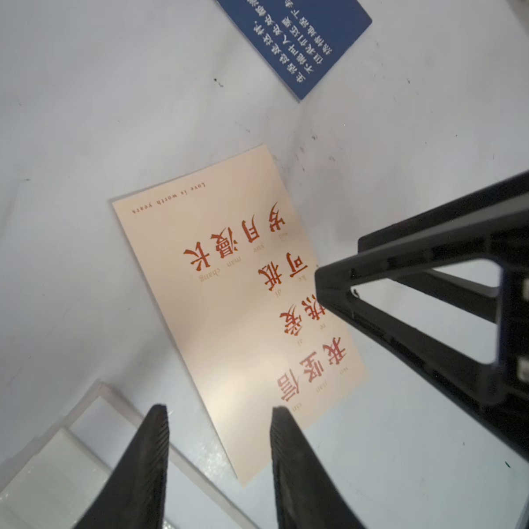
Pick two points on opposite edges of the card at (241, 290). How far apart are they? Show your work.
True span ≈ 14.3 cm
Edge pixels: (189, 175), (304, 427)
Span in pixels = sqrt((304 - 189)^2 + (427 - 175)^2) = 277 px
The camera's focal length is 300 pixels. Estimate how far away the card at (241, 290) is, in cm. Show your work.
Distance from the camera = focal length * true span / span in pixels = 300 * 14.3 / 277 = 15.5 cm
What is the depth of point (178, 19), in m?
0.166
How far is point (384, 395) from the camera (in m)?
0.182
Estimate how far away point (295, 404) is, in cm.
16.2
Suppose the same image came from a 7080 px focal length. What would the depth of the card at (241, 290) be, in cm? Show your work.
Distance from the camera = focal length * true span / span in pixels = 7080 * 14.3 / 277 = 365.5 cm
